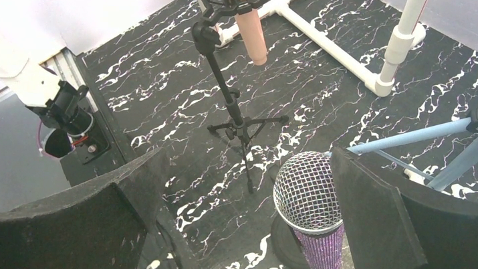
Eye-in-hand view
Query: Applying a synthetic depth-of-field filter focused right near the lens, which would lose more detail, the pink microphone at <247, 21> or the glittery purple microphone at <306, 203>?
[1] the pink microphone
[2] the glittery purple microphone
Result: [1] the pink microphone
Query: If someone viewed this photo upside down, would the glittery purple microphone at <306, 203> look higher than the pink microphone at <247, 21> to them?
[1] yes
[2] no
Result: [1] yes
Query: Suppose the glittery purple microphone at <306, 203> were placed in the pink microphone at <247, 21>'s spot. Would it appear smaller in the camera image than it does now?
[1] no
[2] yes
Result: [2] yes
